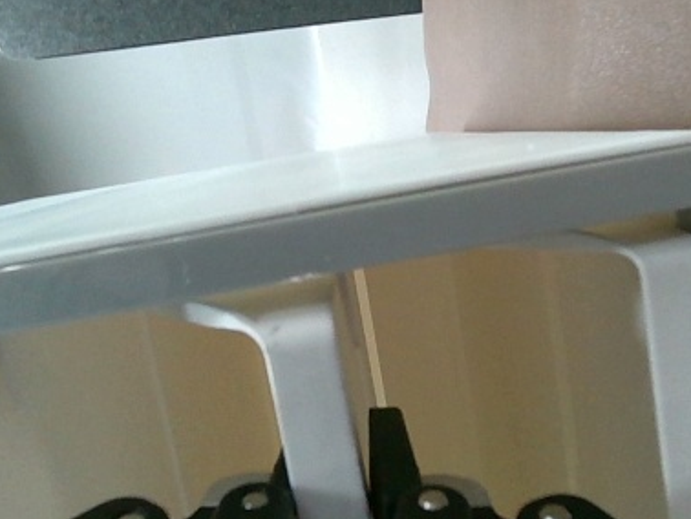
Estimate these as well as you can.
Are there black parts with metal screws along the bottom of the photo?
Yes, there are.

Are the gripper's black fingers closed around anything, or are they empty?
The part of the gripper in view doesn't show its fingertips, so it's not clear whether they're holding anything.

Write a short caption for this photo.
Close view of a pale, glossy surface edge above tan panels

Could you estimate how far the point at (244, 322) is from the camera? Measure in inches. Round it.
5 inches

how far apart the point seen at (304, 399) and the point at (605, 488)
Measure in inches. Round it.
4 inches

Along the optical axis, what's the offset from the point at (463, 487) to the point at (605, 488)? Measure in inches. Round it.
2 inches

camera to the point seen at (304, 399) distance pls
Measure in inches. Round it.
5 inches

